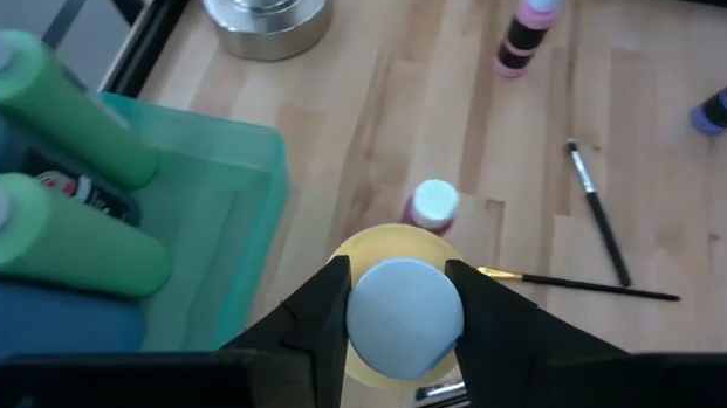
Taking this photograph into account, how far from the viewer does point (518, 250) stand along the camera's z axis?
1.089 feet

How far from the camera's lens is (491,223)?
13.34 inches

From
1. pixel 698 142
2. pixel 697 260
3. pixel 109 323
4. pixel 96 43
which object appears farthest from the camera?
pixel 96 43

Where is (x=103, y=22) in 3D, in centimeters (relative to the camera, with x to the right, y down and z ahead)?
(-104.2, -72.8, 150.8)

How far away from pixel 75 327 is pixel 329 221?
0.629ft

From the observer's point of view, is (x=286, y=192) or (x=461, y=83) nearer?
(x=286, y=192)

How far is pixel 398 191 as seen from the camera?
1.141ft

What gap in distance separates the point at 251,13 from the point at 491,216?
11.77 inches

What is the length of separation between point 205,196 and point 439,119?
23.2 cm

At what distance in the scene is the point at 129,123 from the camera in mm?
314

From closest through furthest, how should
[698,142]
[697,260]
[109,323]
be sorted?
1. [109,323]
2. [697,260]
3. [698,142]

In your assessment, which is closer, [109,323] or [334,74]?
[109,323]

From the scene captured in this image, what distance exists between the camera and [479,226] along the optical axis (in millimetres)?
338

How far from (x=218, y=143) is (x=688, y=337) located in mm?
427

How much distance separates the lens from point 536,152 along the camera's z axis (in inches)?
14.21

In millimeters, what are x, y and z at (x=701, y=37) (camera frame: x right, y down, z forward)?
(365, -179, 408)

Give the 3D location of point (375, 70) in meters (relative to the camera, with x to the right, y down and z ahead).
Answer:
(0.012, -0.137, 0.389)

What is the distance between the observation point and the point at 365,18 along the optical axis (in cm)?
41.2

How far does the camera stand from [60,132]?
0.24 metres

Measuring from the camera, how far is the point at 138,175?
32.3cm

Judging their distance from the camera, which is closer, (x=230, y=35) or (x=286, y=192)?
(x=286, y=192)

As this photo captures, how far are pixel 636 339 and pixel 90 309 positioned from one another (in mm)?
408

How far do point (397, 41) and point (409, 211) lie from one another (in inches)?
8.98
